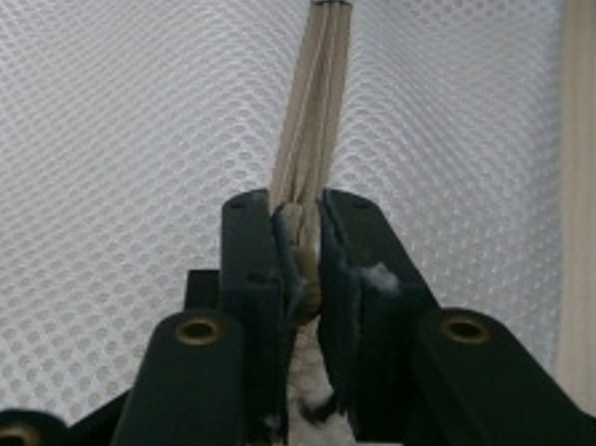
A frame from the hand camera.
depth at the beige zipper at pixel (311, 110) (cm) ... 16.7
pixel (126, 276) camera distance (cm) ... 15.1
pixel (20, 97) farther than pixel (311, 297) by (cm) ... 7.6
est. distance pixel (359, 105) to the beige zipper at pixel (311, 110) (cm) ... 1.4
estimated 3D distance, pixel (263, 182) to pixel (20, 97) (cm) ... 8.3
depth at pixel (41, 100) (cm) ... 17.3
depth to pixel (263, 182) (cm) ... 16.0
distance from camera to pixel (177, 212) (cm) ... 15.8
